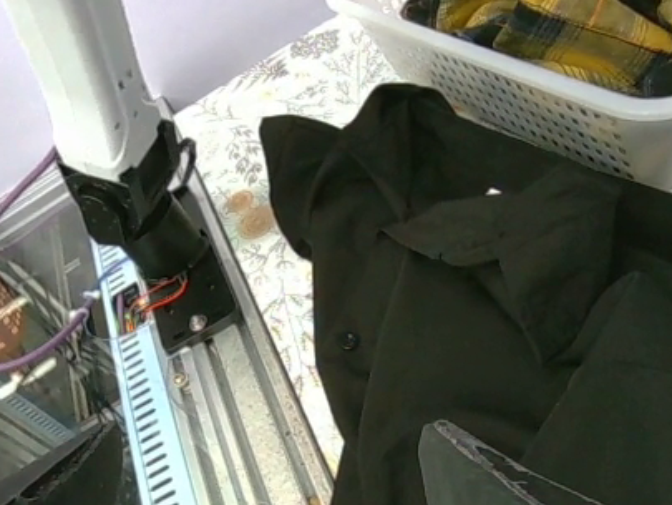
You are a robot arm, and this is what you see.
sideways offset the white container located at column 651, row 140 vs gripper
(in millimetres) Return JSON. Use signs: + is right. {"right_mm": 213}
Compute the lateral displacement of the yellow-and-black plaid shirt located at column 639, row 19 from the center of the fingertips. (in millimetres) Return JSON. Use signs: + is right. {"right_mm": 218}
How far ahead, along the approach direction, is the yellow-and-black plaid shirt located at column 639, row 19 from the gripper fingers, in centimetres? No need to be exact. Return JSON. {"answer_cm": 32}
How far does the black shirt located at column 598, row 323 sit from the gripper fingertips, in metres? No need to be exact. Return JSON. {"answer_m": 0.23}
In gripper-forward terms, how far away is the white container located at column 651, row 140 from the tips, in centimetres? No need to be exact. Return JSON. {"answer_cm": 24}
